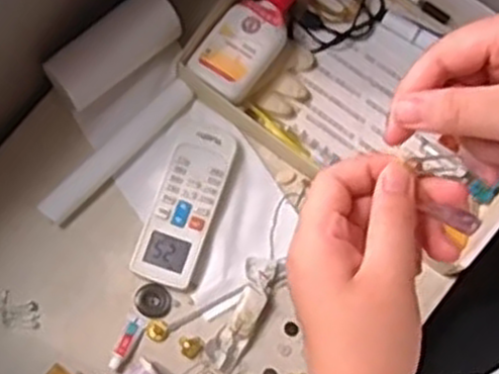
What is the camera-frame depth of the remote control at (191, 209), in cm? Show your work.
Edges: (213, 131), (157, 285)
True size across the view ≈ 14.7 cm
Size in the image = √((213 − 157)² + (285 − 131)²) = 164 px
Focal length ≈ 790 px
Depth = focal length × true size / size in the image = 790 × 14.7 / 164 = 70.8 cm
